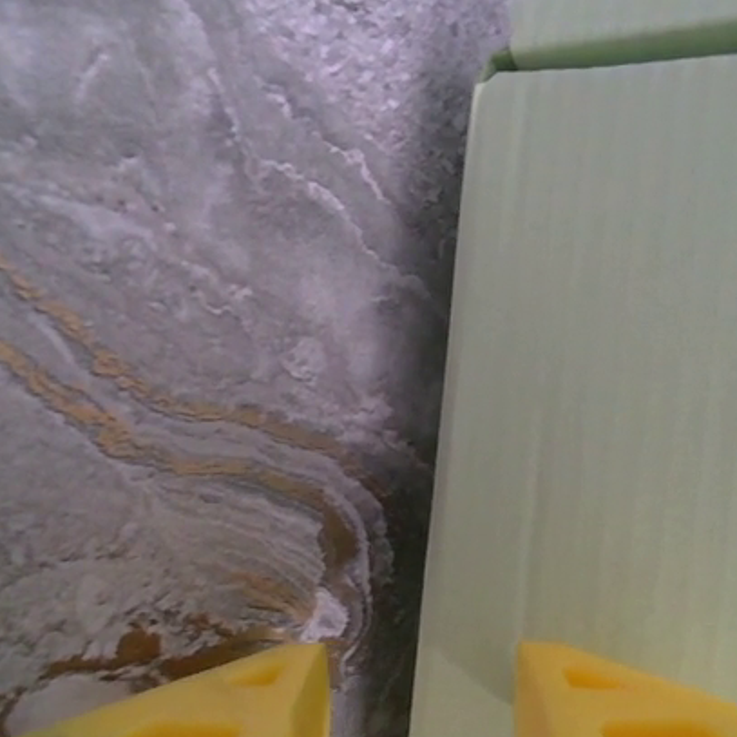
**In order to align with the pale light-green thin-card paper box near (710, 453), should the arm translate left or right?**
Right.

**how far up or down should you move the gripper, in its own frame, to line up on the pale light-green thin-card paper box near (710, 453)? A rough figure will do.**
33mm up.

